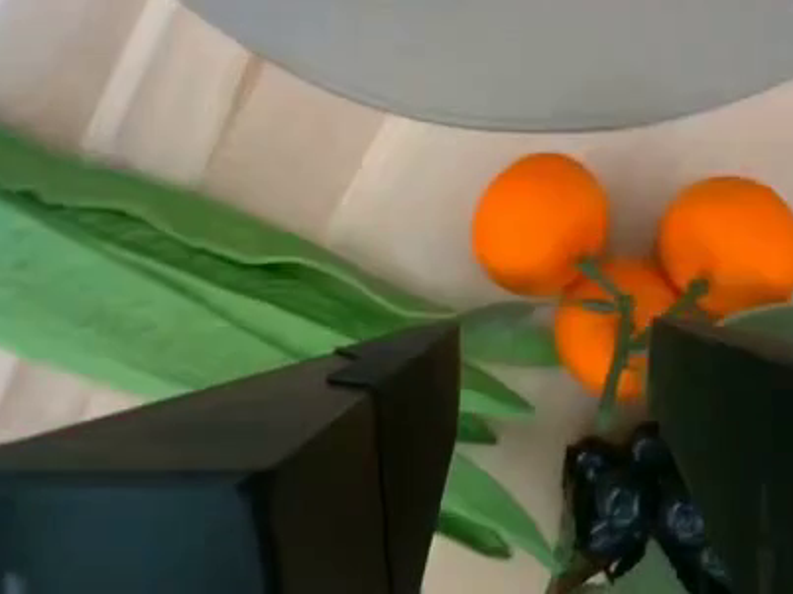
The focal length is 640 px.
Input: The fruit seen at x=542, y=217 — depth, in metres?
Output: It's 0.183 m away.
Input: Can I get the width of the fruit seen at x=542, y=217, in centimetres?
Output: 4.3 cm or so.
